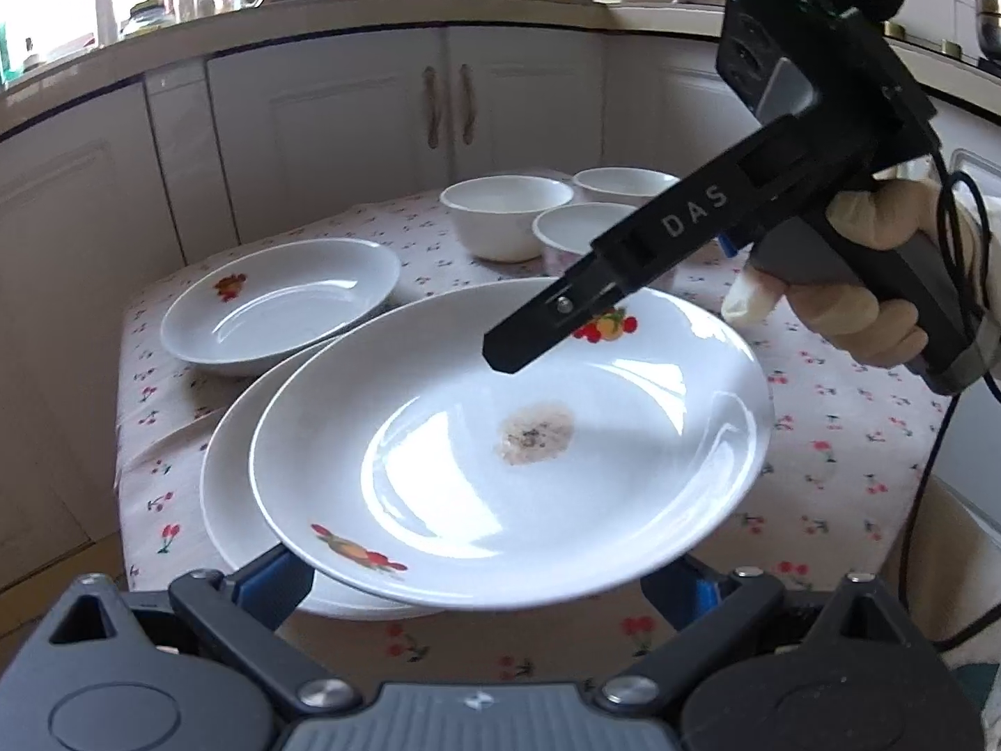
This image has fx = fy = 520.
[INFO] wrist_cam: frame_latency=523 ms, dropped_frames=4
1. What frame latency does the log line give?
The log line gives a frame latency of 523 ms.
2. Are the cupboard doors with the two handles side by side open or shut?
They are shut.
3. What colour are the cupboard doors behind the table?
The cupboard doors are white.
4. The brown stain at <512, 444>: how wide (m)? Roughly is fine.
0.03 m
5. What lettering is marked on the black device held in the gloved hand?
The black device is marked with the letters DAS.
